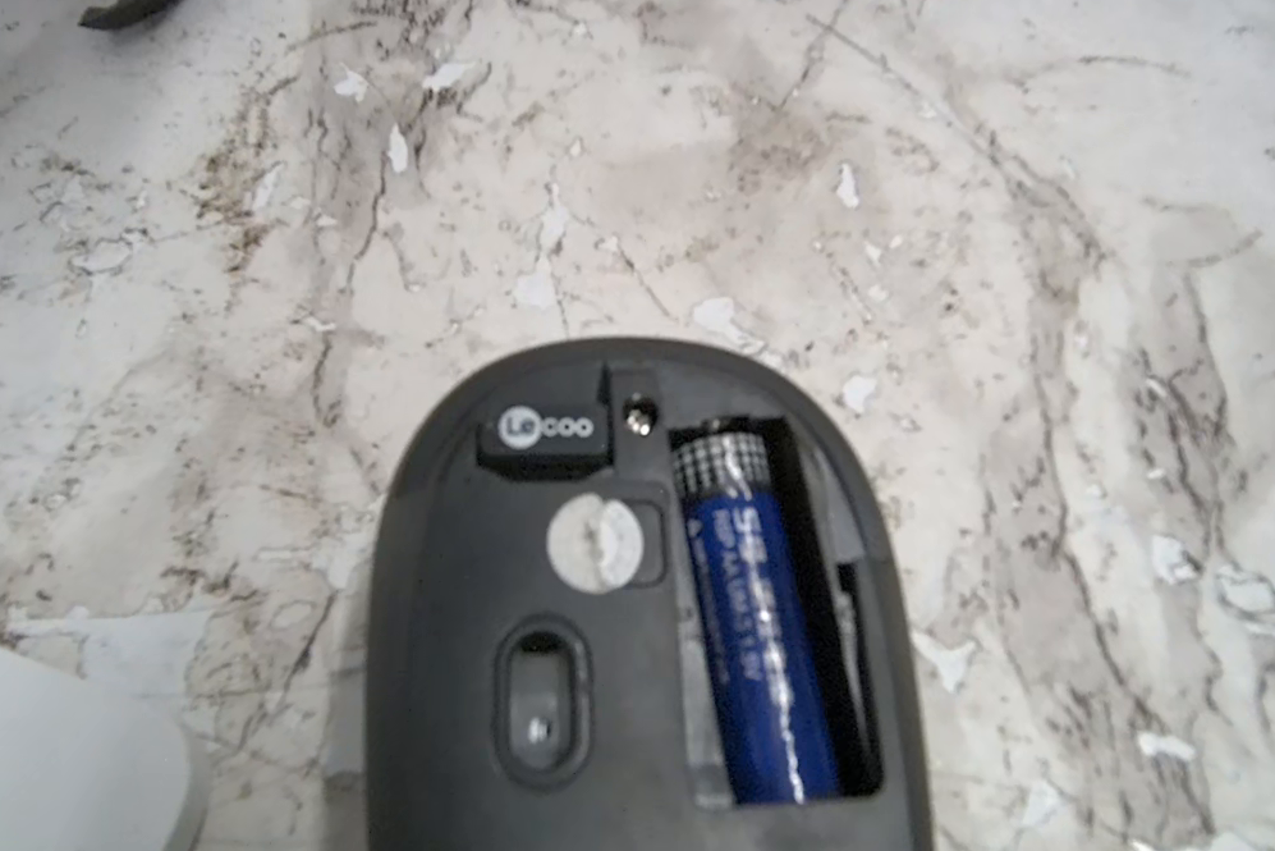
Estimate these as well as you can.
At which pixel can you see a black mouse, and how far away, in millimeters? <628, 662>, 84 millimeters
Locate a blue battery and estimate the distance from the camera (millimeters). <752, 622>, 87 millimeters
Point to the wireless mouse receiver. <553, 433>
